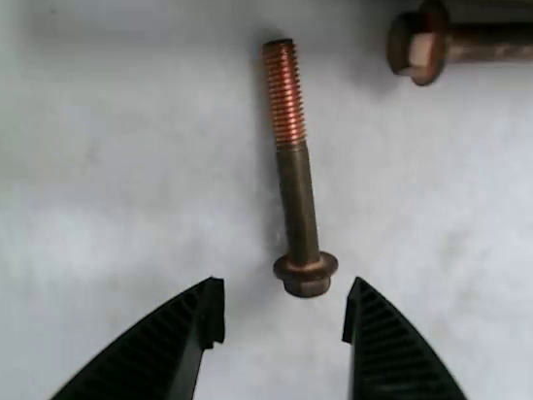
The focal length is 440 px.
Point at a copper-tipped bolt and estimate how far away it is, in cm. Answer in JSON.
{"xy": [296, 172], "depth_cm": 13.6}
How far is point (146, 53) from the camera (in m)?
0.133
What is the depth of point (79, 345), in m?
0.167
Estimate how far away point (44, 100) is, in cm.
13.7
